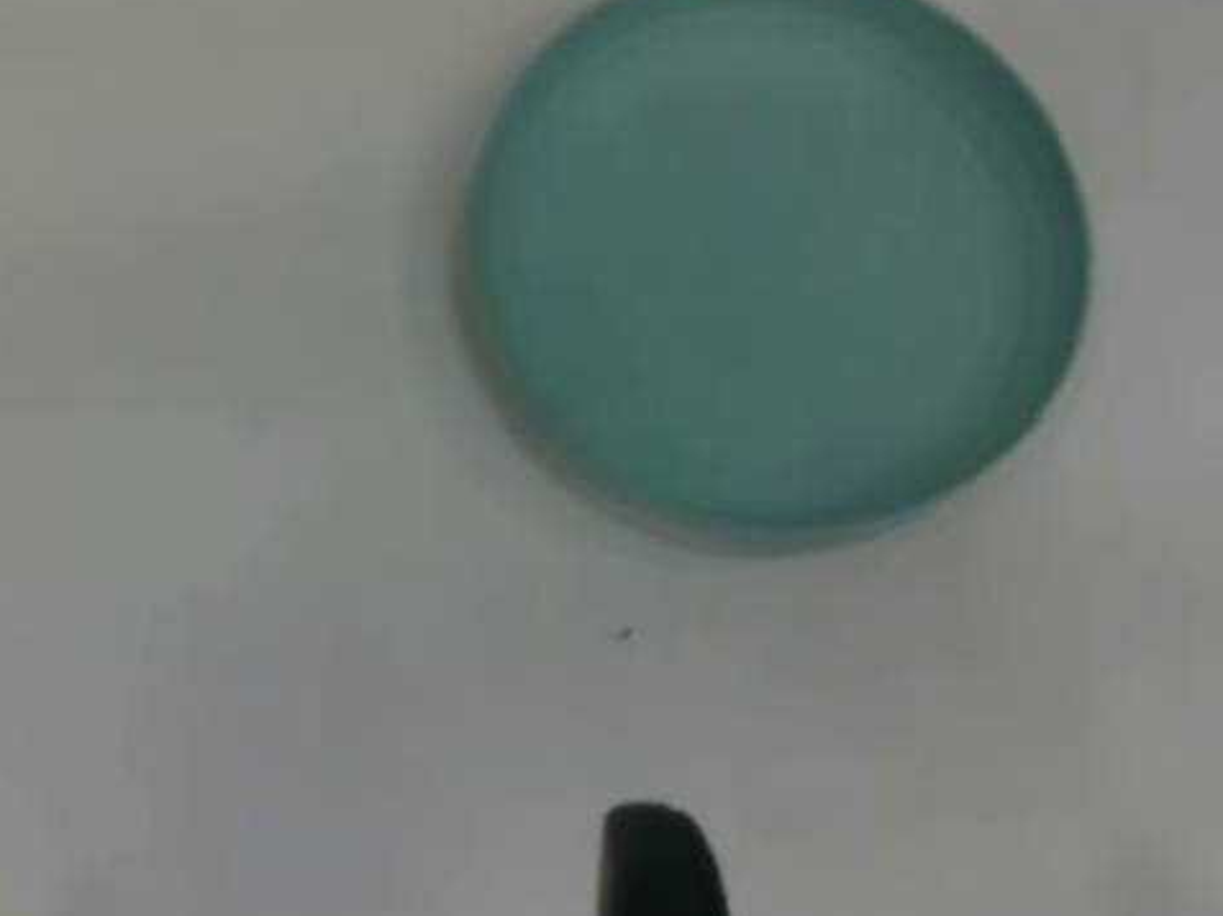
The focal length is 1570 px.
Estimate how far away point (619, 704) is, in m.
0.49
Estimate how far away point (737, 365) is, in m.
0.51
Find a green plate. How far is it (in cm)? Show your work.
Pixel: (780, 252)
Endpoints: (470, 246), (1088, 246)
Size in the image = 1088 - 470 = 618 px
Real size ~ 20.3 cm
Depth = focal length * real size / size in the image = 1570 * 20.3 / 618 = 51.6 cm
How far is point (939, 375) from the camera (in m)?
0.51
